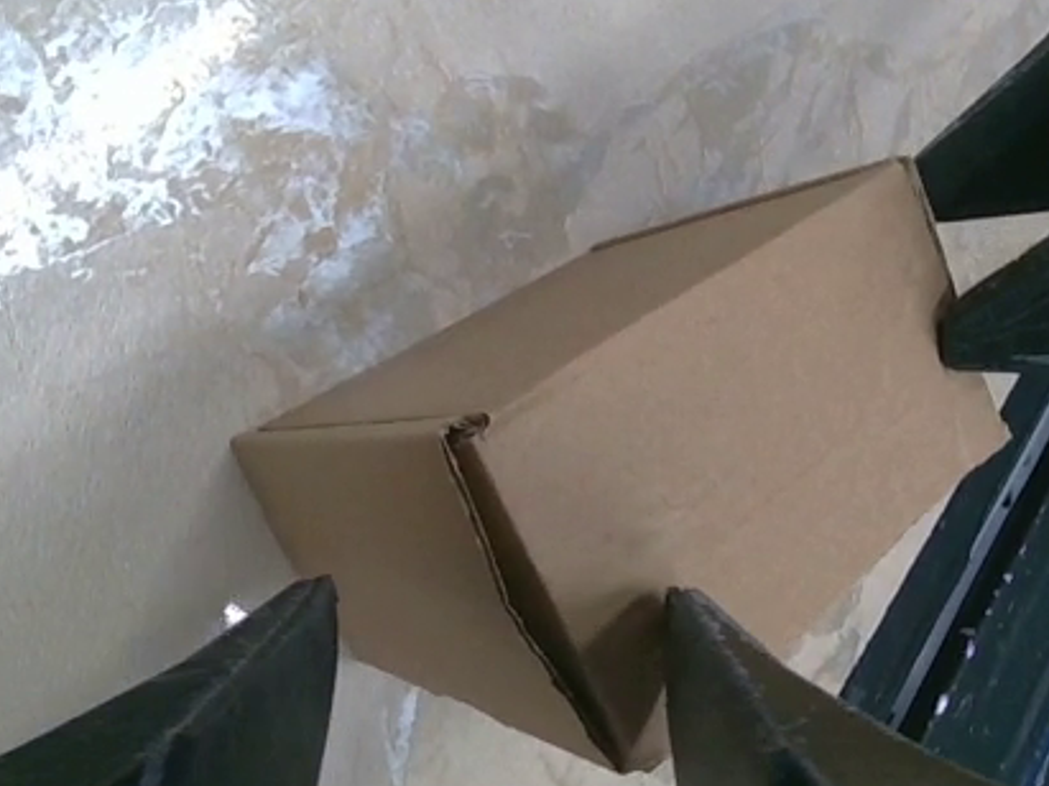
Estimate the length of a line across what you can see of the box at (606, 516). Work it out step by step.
Real size ≈ 13.4 cm
Edges: (352, 650), (933, 344)
Size in the image = √((933 - 352)² + (650 - 344)²) = 657 px
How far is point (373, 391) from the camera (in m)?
0.195
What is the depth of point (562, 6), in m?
0.265
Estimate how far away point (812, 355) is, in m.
0.170
